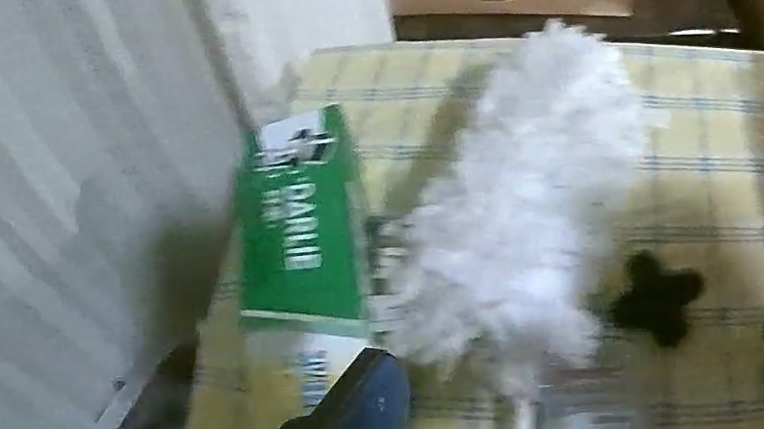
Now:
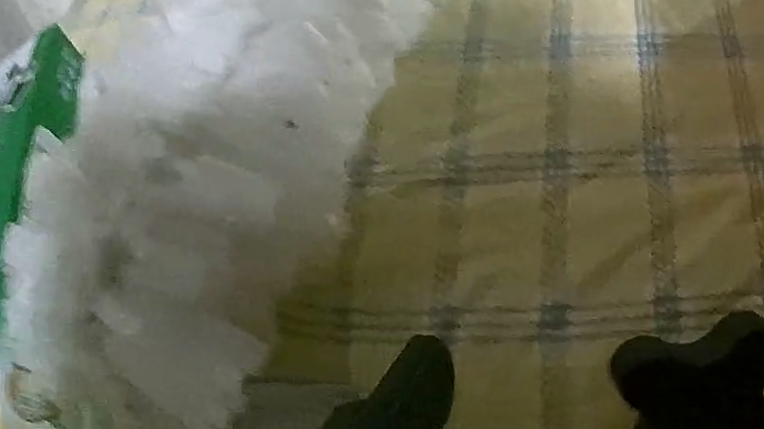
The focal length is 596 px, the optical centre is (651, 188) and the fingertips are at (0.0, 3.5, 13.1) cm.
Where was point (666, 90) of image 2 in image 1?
out of view
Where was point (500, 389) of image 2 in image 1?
[700, 349]
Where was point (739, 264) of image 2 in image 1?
out of view
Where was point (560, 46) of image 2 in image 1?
[706, 164]
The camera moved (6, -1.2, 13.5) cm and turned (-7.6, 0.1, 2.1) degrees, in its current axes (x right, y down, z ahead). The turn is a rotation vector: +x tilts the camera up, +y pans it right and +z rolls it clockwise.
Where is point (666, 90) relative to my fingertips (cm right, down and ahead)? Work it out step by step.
In image 1: out of view, so can't triangulate
Estimated depth ≈ 18.8 cm
Right of the camera = (x - centre x) × depth / focal length = (666 - 651) × 18.8 / 596 = 0.5 cm
Down from the camera = (y - centre y) × depth / focal length = (90 - 188) × 18.8 / 596 = -3.1 cm
Offset = (right, down, depth) - fingertips = (0.5, -3.1, 18.8) - (0.0, 3.5, 13.1) = (0.5, -6.6, 5.7) cm
Between the fingers? no
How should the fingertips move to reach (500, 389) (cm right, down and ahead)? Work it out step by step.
In image 1: (700, 349)
Lens distortion: large, but it has little effect on this depth
Without the rotation = (700, 349) rotated by (7.6, -0.1, -2.1) degrees = (702, 265)
Shift in x = 702 - 500 = 202 px
Pixels from centre = 702 - 651 = 51 px
Depth = (focal length × move right - pixels from centre × move ahead) / shift = (596 × 6 - 51 × 13.5) / 202 = (3576 - 688.5) / 202 = 2887.5 / 202 = 14.3 cm
Right of the camera ≈ -3.9 cm
Down from the camera ≈ 5.1 cm
Offset = (right, down, depth) - fingertips = (-3.9, 5.1, 14.3) - (0.0, 3.5, 13.1) = (-3.9, 1.6, 1.2) cm
Between the fingers? no
